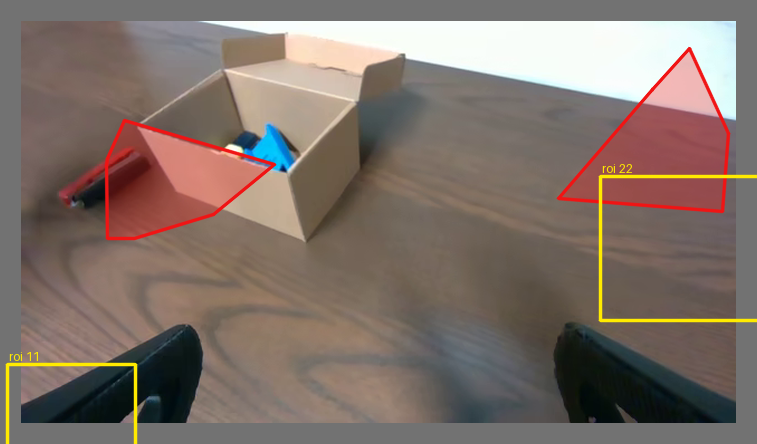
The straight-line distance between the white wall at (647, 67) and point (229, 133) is 25 in.
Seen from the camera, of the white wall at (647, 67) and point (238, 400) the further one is the white wall at (647, 67).
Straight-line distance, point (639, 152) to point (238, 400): 22 in.
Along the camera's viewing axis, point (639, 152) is 19 in out.
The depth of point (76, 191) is 17 in.
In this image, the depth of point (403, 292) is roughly 14 in.
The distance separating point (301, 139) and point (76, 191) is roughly 11 in.
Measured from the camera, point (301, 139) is 19 in away.
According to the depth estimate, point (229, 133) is 19 in from the camera.
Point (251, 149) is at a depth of 19 in.
